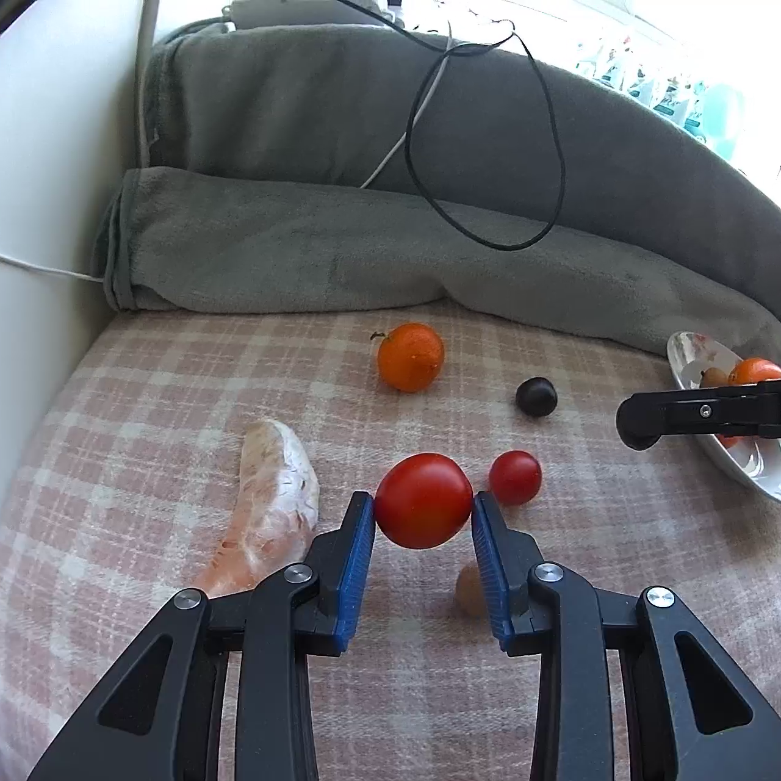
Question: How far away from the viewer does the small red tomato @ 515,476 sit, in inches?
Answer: 6.2 in

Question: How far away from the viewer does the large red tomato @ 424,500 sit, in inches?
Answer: 4.3 in

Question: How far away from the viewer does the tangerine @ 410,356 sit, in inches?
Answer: 7.3 in

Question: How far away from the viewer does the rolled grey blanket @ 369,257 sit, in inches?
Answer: 8.8 in

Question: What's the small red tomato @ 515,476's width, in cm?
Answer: 2.4 cm

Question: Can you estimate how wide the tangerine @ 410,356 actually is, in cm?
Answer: 3.4 cm

